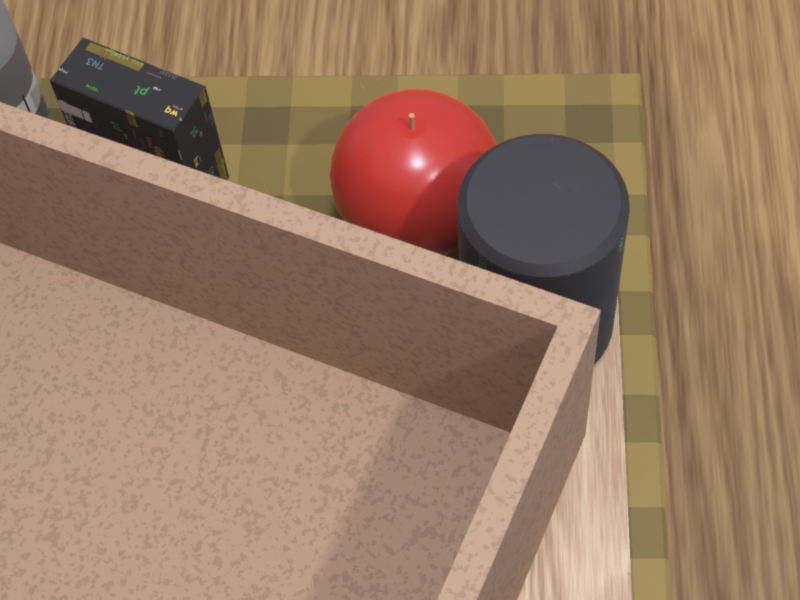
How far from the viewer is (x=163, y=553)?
2.322 feet

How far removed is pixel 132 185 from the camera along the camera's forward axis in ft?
2.22

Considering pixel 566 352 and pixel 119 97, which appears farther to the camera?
pixel 119 97

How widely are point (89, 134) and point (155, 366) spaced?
130 millimetres

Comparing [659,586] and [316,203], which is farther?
[316,203]

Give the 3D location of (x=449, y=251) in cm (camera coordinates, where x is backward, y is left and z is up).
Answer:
(-75.3, -2.4, 2.4)

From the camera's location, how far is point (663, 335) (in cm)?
143.9

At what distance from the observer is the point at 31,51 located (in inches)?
64.86

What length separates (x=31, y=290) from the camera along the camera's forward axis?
78.2 cm

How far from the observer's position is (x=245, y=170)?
32.12 inches

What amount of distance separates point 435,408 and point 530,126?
0.17 metres

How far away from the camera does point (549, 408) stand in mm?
605

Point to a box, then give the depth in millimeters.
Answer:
(139, 107), 741 millimeters

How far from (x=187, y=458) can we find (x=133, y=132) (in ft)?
0.53

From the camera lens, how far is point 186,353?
0.76 m

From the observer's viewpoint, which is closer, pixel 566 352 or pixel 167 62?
pixel 566 352

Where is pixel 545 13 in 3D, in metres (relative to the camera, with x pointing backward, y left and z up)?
(-1.637, -0.154, 0.302)

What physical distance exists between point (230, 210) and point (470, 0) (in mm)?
1042
